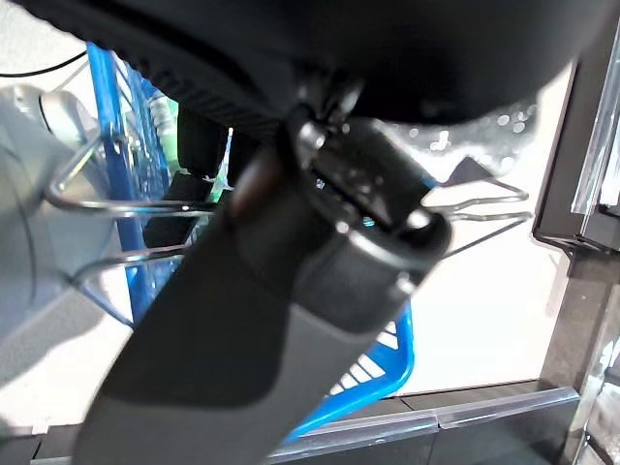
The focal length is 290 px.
what depth is pixel (538, 194) at

I'd estimate 81.9cm.

what depth is pixel (524, 345) at

I'd estimate 92.7cm.

what depth is pixel (573, 325) at

I'd estimate 95.8cm.

what depth is pixel (587, 350) at

I'd estimate 91.5cm.

what depth is pixel (396, 438) at

I'd estimate 55.8cm.

what depth is pixel (550, 371) at

I'd estimate 99.0cm.

